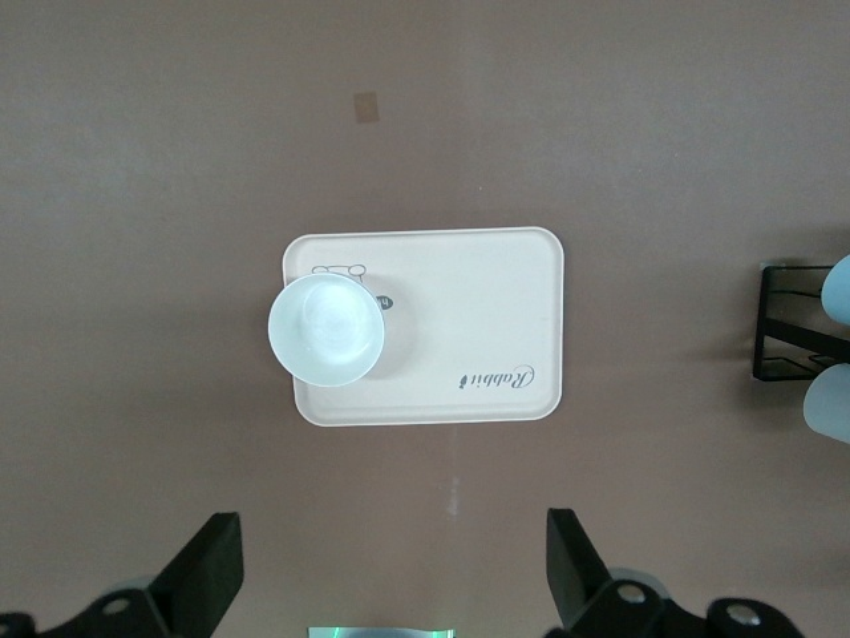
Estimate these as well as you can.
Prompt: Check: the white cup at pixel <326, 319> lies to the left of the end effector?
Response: Yes.

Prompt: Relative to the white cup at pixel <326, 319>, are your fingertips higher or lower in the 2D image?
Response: In the 2D image, the fingertips appear lower than the white cup at pixel <326, 319>.

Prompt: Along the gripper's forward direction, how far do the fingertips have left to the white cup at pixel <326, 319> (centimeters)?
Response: Close to 40.6 centimeters.

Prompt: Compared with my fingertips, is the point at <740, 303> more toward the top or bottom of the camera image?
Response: The point at <740, 303> is closer to the top edge than the fingertips.

